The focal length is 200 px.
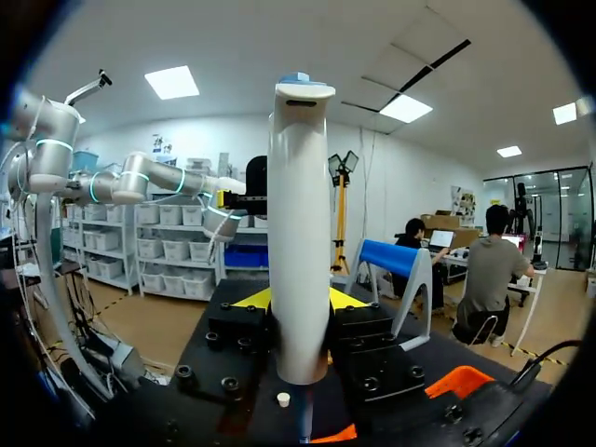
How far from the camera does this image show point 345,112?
99.50 inches

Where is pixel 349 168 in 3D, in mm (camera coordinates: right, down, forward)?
(544, -576, 2162)

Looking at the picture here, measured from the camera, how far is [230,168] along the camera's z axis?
97.42 inches

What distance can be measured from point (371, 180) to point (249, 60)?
2.454 meters

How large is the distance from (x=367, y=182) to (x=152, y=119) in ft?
12.227

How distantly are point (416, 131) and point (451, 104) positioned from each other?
3.472 feet

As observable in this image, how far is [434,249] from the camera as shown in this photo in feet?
6.262

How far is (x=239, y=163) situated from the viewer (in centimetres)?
257.9

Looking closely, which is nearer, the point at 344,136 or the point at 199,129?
the point at 199,129

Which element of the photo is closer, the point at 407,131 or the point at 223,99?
the point at 223,99

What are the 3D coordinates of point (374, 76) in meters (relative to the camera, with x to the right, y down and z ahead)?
(0.791, -1.540, 1.627)

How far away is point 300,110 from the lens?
71mm

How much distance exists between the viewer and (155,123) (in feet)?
7.410

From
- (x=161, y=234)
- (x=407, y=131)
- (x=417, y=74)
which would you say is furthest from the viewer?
(x=407, y=131)

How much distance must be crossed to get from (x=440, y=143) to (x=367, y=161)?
1.843 meters

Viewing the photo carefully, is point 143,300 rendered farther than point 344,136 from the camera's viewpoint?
No

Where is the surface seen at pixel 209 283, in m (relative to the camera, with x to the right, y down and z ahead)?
(-1.126, 0.797, 2.126)

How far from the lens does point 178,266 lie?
2220 millimetres

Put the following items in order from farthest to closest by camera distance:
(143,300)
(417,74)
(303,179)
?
(143,300)
(417,74)
(303,179)

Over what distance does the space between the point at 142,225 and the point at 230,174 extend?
1.365 m

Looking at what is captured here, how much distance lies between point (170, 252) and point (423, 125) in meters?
4.057

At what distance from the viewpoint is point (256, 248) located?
2.542 meters

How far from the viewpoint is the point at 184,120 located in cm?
238.1
